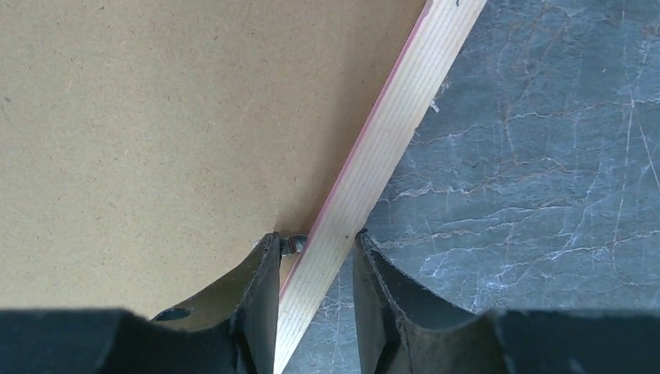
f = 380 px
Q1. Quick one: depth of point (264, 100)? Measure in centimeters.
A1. 14.2 cm

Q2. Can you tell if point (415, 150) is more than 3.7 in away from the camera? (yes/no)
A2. yes

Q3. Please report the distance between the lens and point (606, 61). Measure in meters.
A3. 0.145 m

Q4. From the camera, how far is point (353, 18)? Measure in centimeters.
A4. 13.7 cm

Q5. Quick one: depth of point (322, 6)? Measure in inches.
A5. 5.4 in

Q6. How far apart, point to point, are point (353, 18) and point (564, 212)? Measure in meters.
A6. 0.118 m

